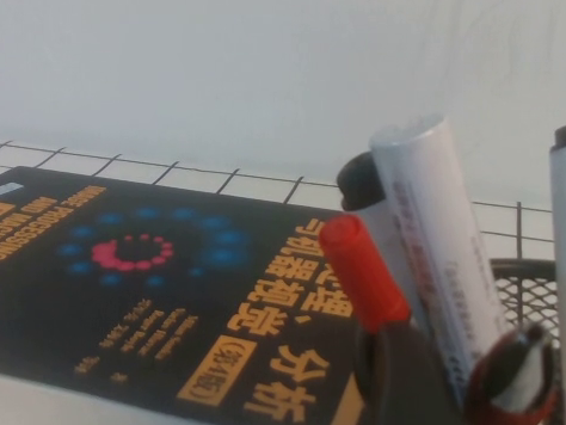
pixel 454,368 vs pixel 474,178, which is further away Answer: pixel 474,178
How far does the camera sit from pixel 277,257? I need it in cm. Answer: 33.0
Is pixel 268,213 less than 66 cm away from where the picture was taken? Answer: Yes.
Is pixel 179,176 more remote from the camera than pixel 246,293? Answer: Yes.
